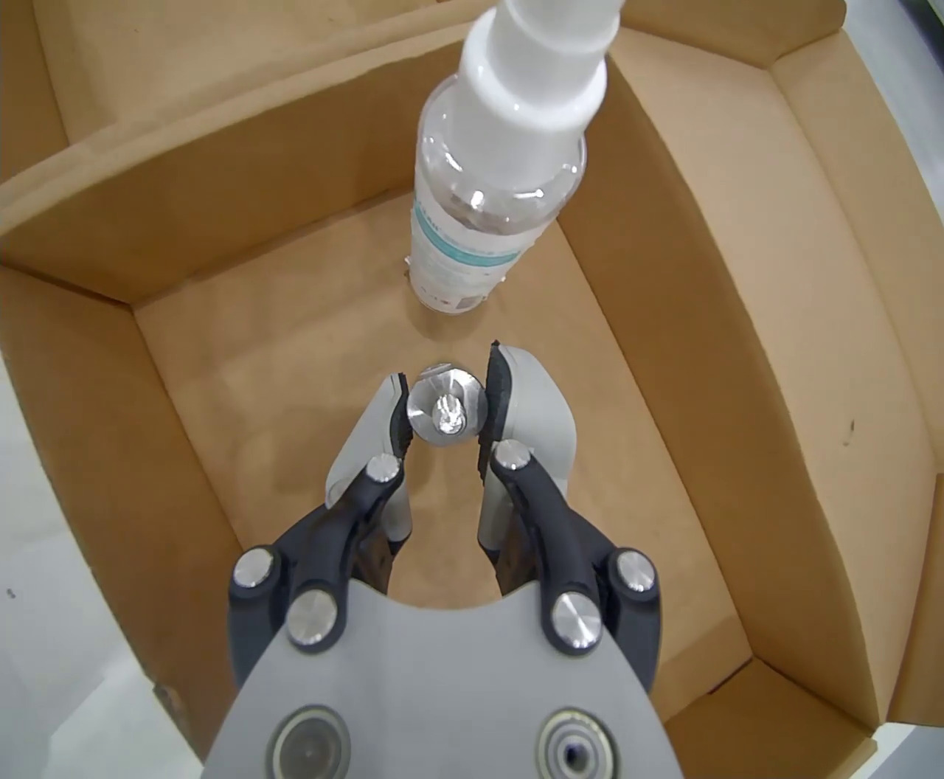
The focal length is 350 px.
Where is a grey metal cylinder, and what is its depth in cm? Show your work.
Position in the image: (447, 406)
Opposite edges: (429, 442), (465, 370)
Apparent size = √((465 − 429)² + (442 − 370)²) = 80 px
Real size ≈ 2.5 cm
Depth = focal length × real size ÷ apparent size = 350 × 2.5 ÷ 80 = 10.9 cm
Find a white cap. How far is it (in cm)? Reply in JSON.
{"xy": [532, 68], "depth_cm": 5.2}
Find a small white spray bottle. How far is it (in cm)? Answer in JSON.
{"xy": [499, 147], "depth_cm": 6.4}
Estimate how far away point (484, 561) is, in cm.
17.0
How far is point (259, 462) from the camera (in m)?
0.16
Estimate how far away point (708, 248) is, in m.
0.12
